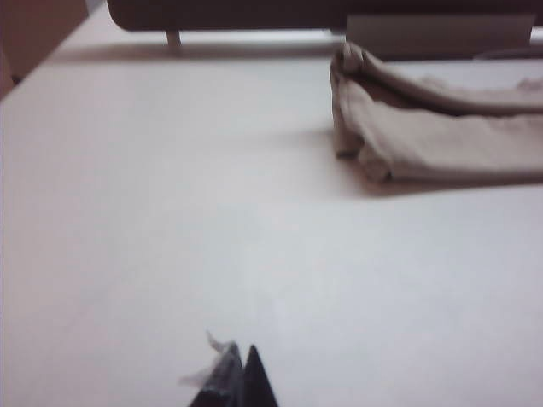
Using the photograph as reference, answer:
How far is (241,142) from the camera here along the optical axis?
1.440 ft

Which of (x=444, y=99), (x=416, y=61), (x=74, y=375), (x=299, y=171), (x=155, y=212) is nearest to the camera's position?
(x=74, y=375)

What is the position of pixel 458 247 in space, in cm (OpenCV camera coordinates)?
(14.6, 3.5, 30.2)

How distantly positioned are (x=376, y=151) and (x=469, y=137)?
126 millimetres

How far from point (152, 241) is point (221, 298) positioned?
0.084 metres

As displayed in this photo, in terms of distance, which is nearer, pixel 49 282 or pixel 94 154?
pixel 49 282

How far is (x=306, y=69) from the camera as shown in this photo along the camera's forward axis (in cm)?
62.8

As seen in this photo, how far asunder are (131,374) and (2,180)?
268mm

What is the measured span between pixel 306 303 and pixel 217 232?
0.099m

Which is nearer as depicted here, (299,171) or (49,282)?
(49,282)

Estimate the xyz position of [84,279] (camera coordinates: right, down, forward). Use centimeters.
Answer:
(-13.4, 5.4, 28.0)

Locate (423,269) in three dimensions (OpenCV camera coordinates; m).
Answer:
(0.112, 0.048, 0.284)

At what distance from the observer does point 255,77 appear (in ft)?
1.980

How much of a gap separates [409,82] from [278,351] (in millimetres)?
337

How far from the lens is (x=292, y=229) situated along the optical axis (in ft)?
1.051

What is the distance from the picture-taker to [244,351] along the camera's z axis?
0.765 ft

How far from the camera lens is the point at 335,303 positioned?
10.27 inches

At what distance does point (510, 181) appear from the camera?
37.3 cm

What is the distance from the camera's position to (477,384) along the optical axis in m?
0.215

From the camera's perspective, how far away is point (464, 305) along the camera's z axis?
25.8 centimetres

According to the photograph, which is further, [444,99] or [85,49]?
[85,49]

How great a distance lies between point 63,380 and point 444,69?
64.8 cm

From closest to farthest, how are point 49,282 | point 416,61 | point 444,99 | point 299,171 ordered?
point 49,282, point 299,171, point 444,99, point 416,61
